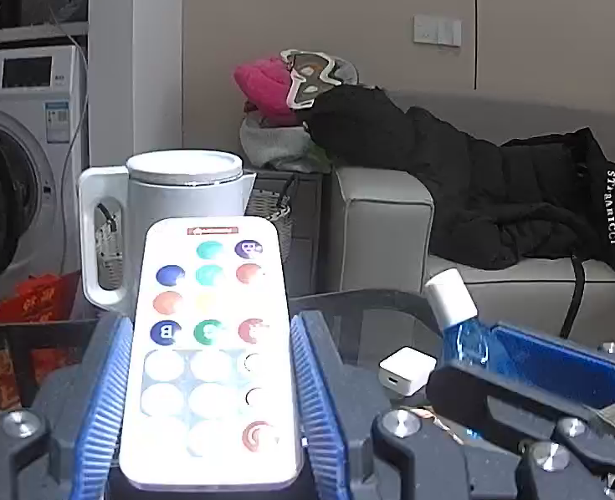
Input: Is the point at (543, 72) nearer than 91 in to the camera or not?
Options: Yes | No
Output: Yes
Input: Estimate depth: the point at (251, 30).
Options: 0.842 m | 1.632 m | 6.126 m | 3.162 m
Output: 1.632 m
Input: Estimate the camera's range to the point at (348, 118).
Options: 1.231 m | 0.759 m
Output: 1.231 m
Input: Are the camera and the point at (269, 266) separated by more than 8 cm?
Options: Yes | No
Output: Yes
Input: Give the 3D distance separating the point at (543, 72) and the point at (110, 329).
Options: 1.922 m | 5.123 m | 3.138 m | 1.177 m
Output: 1.922 m
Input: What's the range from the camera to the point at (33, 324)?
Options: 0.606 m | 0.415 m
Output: 0.606 m
